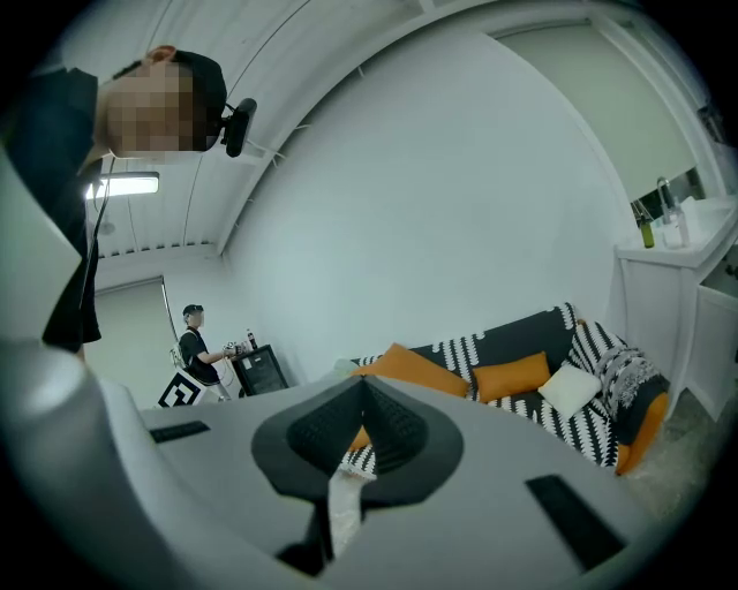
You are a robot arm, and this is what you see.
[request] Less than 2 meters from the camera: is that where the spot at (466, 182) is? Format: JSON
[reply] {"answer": true}
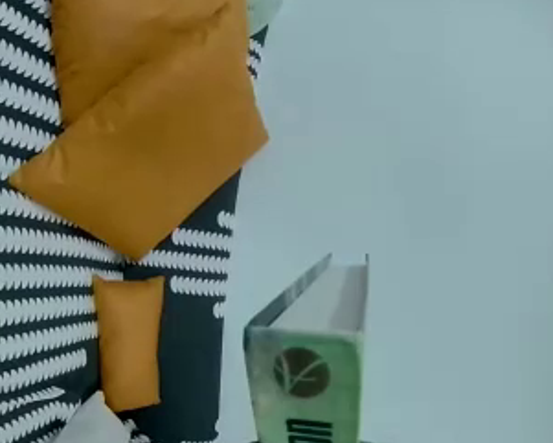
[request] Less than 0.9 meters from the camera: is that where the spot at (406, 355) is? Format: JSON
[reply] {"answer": true}
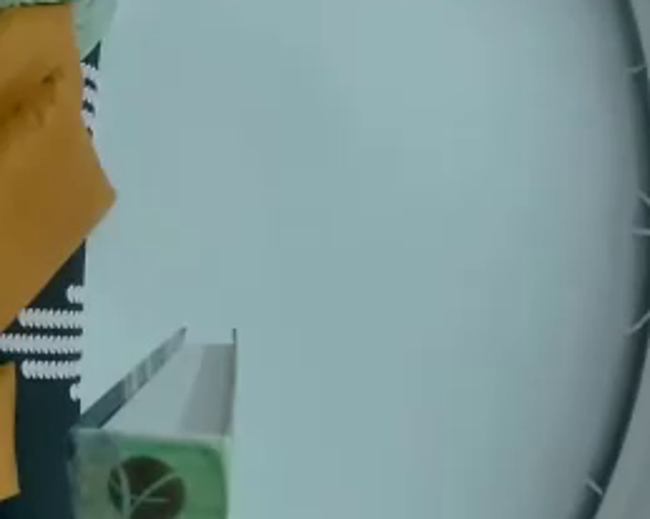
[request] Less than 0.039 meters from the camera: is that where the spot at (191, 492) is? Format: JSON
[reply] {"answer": false}
